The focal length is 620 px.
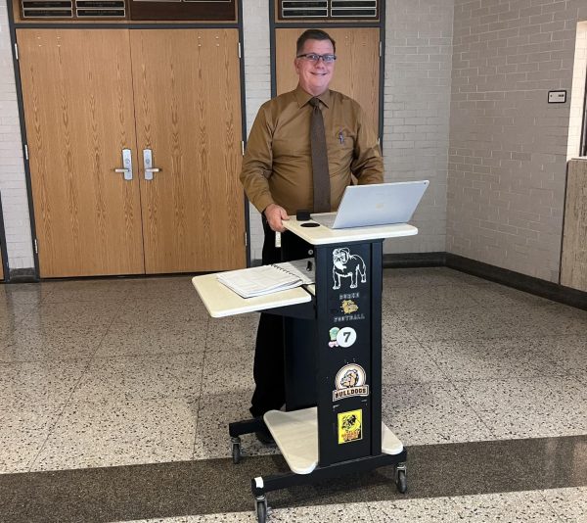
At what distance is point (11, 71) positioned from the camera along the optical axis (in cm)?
545

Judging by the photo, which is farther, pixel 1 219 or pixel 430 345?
pixel 1 219

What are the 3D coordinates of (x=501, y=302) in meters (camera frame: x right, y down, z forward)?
(1.66, 0.32, 4.93)

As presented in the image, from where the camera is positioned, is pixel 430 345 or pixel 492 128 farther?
pixel 492 128

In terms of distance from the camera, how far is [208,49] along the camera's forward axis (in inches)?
219

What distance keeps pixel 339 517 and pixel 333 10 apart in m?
4.63

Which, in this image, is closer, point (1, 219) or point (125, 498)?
point (125, 498)

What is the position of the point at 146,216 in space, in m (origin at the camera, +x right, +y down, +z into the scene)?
(-1.39, -0.42, 5.83)

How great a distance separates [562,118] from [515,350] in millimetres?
1959

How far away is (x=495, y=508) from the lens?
7.66 feet

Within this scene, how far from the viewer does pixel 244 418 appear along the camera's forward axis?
308 centimetres

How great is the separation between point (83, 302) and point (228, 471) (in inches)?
118

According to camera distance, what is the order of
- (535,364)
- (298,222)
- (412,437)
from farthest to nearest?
(535,364) → (412,437) → (298,222)

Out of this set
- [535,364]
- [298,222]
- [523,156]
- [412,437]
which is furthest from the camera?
[523,156]

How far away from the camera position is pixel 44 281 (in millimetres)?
5852

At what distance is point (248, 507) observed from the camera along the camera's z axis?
2379 mm

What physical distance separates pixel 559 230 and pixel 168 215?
11.2 feet

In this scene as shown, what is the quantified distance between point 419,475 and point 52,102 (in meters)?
4.62

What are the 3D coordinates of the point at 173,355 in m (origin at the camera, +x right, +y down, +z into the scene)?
(-0.77, 0.60, 3.95)

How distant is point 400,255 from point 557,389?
9.75 feet

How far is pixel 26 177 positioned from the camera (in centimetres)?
567

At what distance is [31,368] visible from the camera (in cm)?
376

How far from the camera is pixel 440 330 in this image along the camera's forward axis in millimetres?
4320
